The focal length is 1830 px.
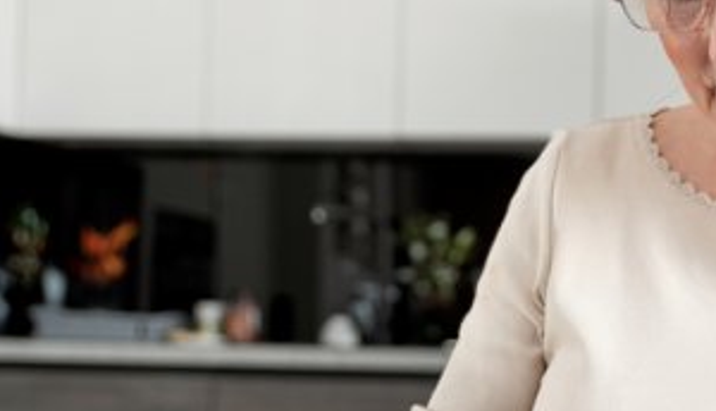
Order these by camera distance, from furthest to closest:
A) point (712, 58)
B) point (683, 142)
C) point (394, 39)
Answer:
1. point (394, 39)
2. point (683, 142)
3. point (712, 58)

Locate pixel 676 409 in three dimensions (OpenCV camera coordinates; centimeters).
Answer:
(24, 15, 135)

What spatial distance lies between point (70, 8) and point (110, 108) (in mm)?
274

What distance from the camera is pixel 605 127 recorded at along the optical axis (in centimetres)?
160

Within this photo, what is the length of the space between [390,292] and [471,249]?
254mm

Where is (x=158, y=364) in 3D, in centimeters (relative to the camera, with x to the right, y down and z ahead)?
(-47, 38, 441)

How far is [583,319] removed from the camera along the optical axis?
4.69 feet

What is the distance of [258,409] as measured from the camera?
431 cm

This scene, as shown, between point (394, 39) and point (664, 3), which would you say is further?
point (394, 39)

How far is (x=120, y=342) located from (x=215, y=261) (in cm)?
47

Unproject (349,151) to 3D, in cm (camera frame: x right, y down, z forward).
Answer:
(-2, -14, 484)

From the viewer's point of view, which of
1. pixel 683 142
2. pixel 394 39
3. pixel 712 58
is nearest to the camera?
pixel 712 58

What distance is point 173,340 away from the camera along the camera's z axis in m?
4.71

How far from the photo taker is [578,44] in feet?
14.4

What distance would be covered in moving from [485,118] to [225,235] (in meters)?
0.87

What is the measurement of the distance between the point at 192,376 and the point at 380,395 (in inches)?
18.6

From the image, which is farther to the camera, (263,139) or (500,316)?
(263,139)

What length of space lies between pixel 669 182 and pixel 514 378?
0.21 meters

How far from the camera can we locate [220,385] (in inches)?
171

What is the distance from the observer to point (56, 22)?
4.71 m

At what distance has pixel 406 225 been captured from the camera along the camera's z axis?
4829 millimetres

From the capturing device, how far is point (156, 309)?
5.00m

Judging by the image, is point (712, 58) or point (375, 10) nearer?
point (712, 58)
